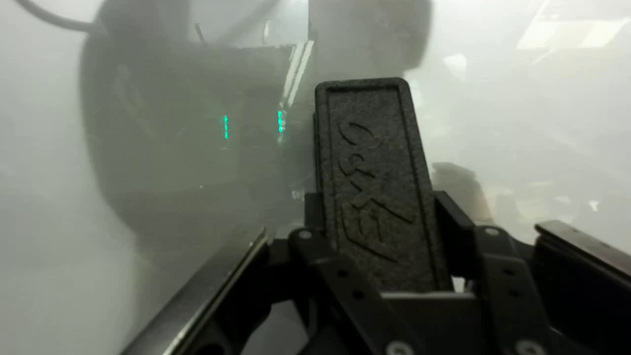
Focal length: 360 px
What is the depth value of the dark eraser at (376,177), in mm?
Around 166 mm

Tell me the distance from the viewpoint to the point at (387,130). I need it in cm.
Around 18.0 cm

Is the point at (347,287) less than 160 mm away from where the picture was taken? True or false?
True

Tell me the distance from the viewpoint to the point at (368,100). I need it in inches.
Around 7.4 in

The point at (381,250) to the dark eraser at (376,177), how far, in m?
Around 0.036 m

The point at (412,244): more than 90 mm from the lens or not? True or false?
True

